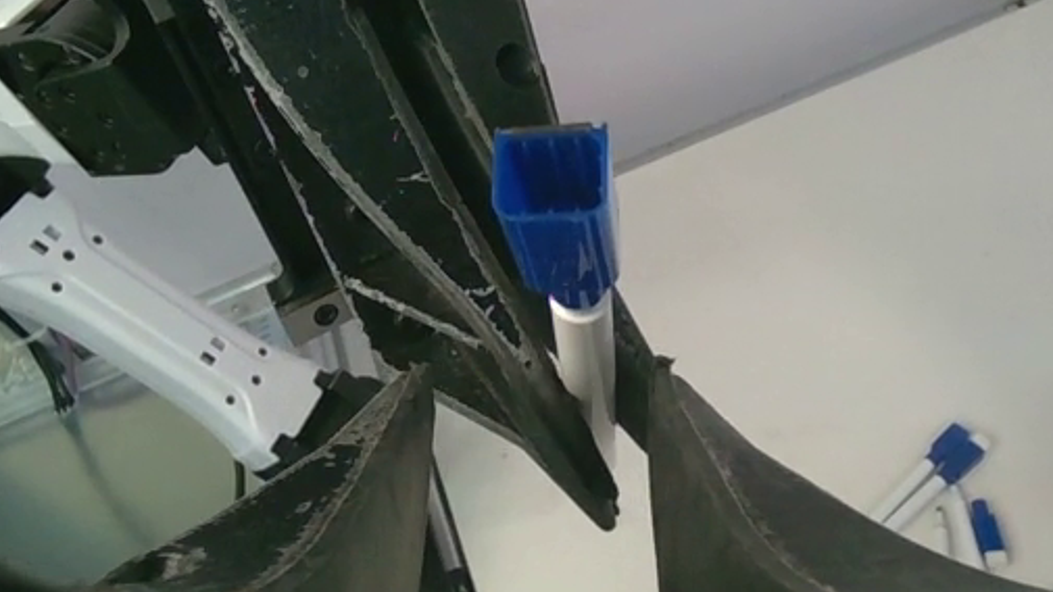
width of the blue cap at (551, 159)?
I'd say 0.013 m.
